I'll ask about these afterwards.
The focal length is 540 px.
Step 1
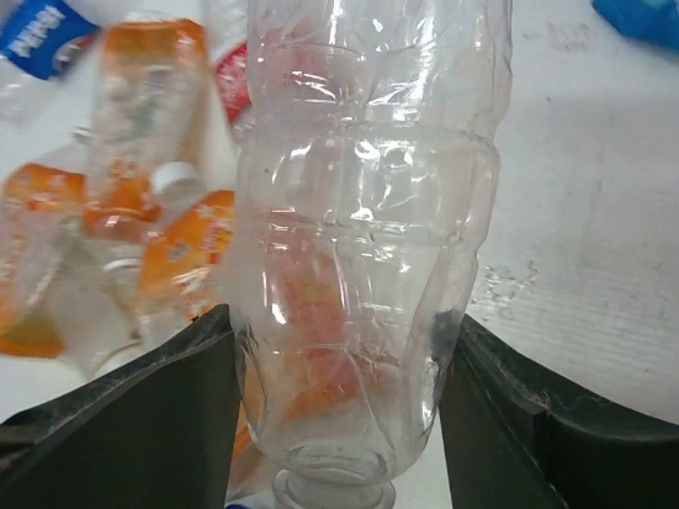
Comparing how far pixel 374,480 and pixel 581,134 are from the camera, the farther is pixel 581,134.
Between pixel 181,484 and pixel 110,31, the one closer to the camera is pixel 181,484.
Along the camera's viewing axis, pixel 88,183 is 39cm out.
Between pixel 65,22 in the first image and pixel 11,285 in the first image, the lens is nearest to pixel 11,285 in the first image.
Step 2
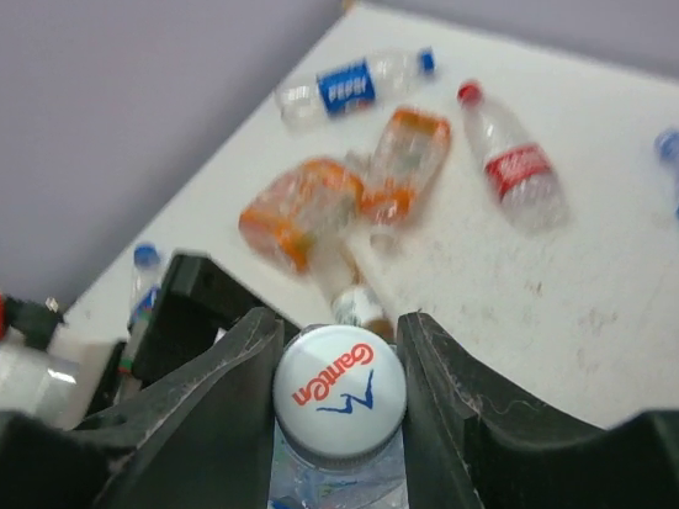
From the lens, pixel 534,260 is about 60cm away.
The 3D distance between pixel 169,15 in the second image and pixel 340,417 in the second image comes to 74cm.
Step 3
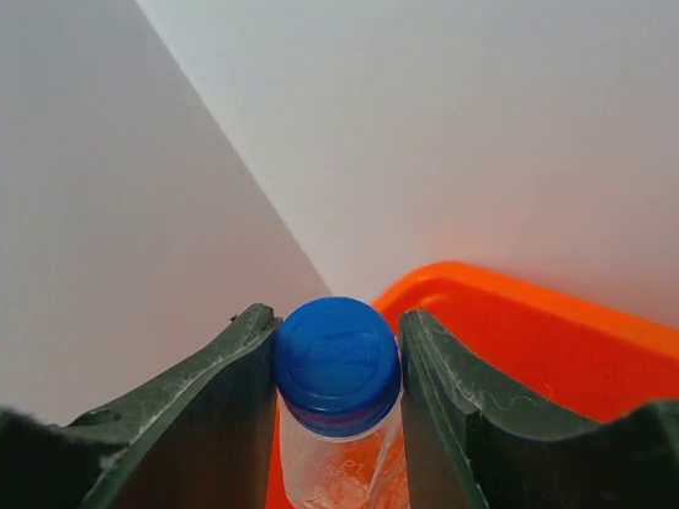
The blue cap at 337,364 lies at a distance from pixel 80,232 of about 39cm.
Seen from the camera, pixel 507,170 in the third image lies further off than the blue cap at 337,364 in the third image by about 21cm.
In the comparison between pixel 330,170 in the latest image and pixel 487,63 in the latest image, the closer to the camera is pixel 487,63 in the latest image.
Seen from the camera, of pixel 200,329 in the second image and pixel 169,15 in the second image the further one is pixel 169,15 in the second image.
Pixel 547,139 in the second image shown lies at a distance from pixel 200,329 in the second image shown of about 56cm.
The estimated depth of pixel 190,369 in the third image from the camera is 10cm.
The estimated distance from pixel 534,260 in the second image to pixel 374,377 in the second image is 52cm.
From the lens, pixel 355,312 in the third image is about 12cm away.
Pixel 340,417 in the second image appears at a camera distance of 12cm.
